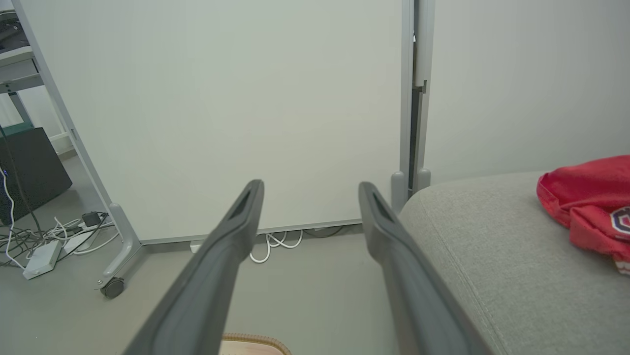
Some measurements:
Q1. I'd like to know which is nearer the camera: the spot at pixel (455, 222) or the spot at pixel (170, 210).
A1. The spot at pixel (455, 222).

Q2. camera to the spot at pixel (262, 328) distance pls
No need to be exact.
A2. Around 24 inches.

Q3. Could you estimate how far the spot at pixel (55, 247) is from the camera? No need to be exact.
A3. Around 39 inches.

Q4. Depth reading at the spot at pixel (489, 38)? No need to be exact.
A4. Around 23 inches.

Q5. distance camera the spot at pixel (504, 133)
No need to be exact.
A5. Around 27 inches.

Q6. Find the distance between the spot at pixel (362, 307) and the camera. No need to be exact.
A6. Around 24 inches.

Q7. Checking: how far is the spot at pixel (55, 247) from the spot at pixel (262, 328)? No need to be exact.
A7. Around 42 inches.

